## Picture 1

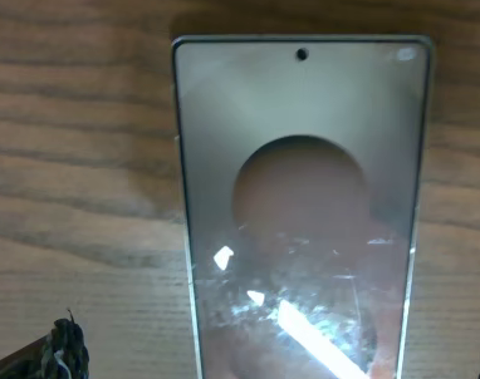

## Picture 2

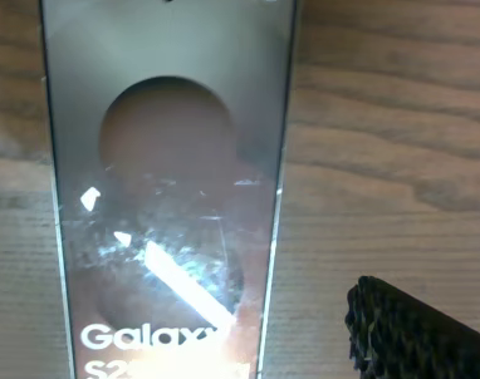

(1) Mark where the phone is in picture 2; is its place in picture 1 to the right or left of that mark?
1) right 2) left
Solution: 1) right
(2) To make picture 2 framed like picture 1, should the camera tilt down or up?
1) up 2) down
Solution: 1) up
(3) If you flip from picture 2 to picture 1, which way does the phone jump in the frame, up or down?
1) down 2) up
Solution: 1) down
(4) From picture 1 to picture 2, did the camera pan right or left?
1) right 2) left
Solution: 1) right
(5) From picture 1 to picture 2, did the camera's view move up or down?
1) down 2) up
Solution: 1) down
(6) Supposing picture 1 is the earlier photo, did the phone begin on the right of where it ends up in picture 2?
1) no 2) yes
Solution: 2) yes
